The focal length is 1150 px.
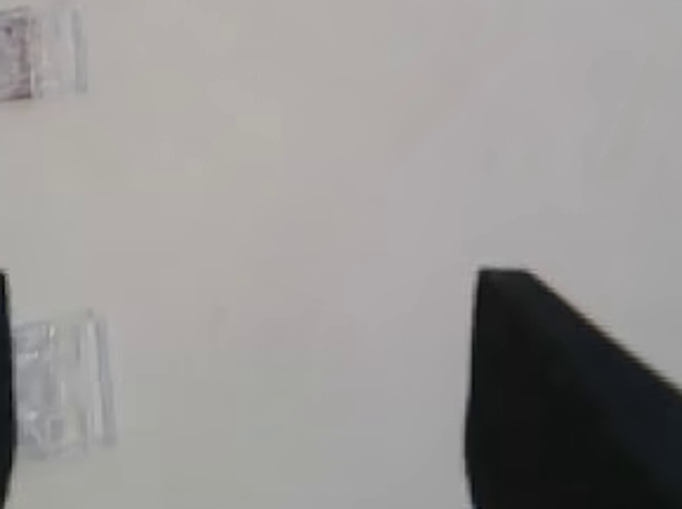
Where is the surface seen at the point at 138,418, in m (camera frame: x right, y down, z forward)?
(-0.059, 0.047, 0.337)

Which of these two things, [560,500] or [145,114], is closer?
[560,500]

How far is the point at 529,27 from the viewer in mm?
414

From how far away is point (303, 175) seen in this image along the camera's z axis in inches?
14.93

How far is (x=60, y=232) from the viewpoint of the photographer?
0.365 m

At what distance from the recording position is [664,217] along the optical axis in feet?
1.240

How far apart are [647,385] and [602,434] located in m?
0.010

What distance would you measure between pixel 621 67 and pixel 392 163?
0.091 meters

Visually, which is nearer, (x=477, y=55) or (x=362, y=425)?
(x=362, y=425)

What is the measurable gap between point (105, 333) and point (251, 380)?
47 millimetres

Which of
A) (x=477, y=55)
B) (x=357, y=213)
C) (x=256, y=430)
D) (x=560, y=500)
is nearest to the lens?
(x=560, y=500)

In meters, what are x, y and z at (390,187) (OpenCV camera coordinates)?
(0.016, -0.022, 0.379)

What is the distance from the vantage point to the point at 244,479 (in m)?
0.331

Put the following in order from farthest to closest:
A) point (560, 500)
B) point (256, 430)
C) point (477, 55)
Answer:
1. point (477, 55)
2. point (256, 430)
3. point (560, 500)

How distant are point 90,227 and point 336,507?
0.116m

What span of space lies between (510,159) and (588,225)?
0.033 meters

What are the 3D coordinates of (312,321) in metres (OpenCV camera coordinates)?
(-0.009, 0.020, 0.355)

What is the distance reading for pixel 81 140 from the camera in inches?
15.06

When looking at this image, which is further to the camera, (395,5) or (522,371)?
(395,5)

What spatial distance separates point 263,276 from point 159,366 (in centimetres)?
4.3

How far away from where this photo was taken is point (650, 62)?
1.336ft

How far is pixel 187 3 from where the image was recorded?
41.3cm

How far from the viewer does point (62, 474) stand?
1.077ft
